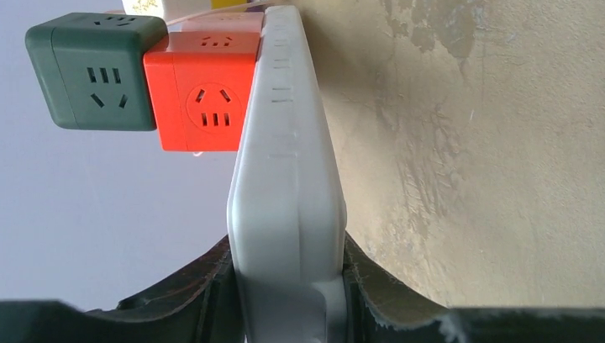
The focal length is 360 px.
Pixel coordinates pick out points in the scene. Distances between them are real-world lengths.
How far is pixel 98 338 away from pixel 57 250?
0.537m

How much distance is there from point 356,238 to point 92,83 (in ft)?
0.835

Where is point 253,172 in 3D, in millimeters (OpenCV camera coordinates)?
(-14, 0, 101)

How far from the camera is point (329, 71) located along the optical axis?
0.322 meters

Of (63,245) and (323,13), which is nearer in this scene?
(323,13)

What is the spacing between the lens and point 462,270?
0.760 ft

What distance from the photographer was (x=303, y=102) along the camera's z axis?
5.44 inches

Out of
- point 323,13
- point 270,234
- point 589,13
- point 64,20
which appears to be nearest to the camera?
point 270,234

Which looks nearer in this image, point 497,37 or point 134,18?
point 497,37

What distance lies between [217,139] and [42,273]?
421 mm

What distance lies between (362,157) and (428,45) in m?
0.116

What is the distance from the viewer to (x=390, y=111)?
26.0cm

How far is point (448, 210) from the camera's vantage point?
231 millimetres

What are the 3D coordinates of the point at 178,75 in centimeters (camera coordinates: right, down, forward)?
(-6.5, -5.1, 19.2)

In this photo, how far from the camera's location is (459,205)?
22.2cm

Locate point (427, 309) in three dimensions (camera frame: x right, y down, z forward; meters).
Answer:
(0.025, 0.027, 0.070)

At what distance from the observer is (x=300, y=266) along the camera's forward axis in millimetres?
95

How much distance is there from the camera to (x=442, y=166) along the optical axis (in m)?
0.227

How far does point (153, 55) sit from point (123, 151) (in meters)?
0.375

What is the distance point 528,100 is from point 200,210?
1.573ft

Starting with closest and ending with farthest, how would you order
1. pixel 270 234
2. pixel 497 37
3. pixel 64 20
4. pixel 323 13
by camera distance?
1. pixel 270 234
2. pixel 497 37
3. pixel 64 20
4. pixel 323 13

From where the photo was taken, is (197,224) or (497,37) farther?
(197,224)

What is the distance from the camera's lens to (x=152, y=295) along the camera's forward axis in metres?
0.080
